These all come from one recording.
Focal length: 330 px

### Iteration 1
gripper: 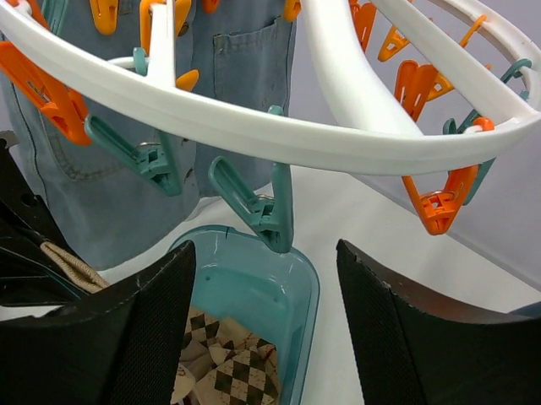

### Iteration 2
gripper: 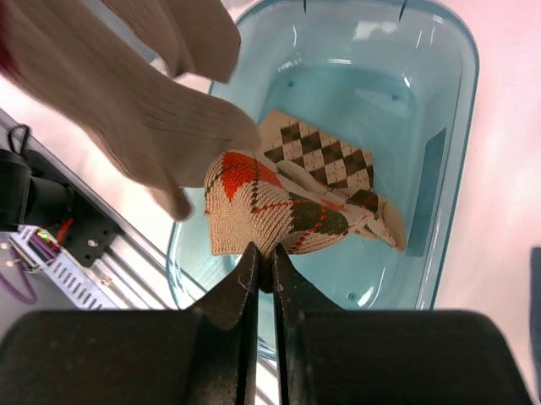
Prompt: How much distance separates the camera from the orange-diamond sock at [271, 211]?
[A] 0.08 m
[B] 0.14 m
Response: B

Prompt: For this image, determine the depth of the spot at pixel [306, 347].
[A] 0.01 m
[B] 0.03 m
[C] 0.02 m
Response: B

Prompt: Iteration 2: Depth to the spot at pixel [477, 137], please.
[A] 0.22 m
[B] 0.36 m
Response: B

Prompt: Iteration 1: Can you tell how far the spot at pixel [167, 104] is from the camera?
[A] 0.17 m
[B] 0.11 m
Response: B

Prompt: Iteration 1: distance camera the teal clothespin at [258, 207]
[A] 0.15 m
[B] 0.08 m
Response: A

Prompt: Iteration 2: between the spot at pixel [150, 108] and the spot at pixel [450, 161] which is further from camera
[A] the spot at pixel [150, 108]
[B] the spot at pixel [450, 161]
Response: B

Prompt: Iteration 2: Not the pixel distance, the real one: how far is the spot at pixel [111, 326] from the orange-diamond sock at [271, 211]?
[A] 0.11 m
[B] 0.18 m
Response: A

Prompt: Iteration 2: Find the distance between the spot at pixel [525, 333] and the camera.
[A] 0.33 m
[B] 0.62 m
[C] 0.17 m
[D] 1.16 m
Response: A

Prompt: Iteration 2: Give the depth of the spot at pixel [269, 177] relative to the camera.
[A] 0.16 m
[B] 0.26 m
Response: A

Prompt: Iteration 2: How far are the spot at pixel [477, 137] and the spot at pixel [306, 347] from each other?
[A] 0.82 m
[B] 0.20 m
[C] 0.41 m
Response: C

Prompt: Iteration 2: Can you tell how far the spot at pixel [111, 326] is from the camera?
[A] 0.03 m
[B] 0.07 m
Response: A

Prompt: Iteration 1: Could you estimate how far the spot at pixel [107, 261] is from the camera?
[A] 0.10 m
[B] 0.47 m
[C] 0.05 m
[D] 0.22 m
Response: B

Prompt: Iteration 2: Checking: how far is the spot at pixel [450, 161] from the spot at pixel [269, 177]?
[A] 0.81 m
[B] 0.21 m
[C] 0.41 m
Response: B

